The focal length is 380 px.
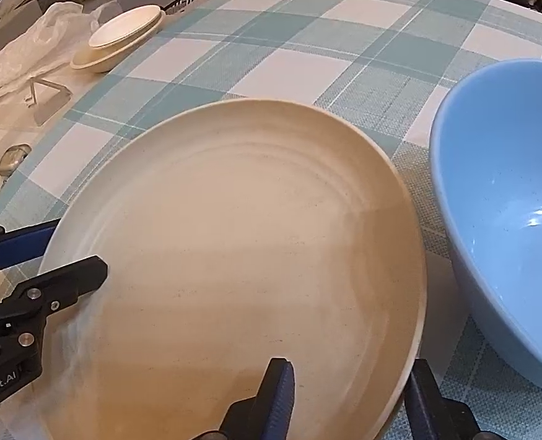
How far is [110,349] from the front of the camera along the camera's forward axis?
18.5cm

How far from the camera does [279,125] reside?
0.20m

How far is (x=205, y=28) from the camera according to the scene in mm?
443

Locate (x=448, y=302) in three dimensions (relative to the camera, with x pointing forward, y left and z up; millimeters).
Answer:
(182, -94, -43)

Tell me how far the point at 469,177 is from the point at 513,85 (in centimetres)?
5.8

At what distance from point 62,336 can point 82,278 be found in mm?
35

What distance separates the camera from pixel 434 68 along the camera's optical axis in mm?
309

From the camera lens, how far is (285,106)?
195mm

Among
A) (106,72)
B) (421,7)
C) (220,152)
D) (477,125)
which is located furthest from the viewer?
(106,72)

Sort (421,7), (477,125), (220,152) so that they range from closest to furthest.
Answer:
(477,125)
(220,152)
(421,7)

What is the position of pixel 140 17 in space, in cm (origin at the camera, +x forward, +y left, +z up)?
(63.4, 26.9, 39.5)

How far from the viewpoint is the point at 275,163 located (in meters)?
0.20

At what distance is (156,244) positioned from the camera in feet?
0.68

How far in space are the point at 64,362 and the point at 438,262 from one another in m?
0.22

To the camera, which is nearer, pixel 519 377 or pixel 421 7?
pixel 519 377

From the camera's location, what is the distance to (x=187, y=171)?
0.22 metres

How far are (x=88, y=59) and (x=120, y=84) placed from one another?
1.011 feet

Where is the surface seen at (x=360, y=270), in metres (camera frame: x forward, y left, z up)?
(0.160, -0.038, -0.022)

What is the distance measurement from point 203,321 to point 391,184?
110mm

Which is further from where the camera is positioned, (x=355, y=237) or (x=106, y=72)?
(x=106, y=72)

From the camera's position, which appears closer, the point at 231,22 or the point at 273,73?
the point at 273,73

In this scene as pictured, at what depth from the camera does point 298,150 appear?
19.7 centimetres

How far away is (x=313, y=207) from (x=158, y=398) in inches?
4.74
